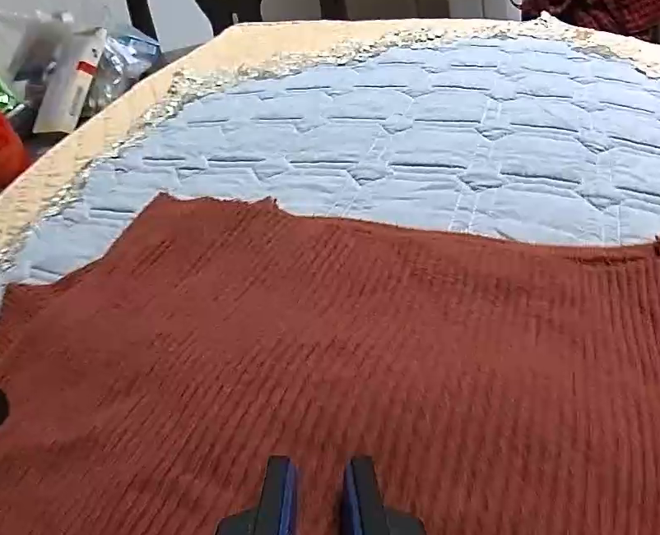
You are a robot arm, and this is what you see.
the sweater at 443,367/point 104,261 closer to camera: the sweater at 443,367
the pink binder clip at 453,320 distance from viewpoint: pink binder clip not visible
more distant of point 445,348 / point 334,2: point 334,2
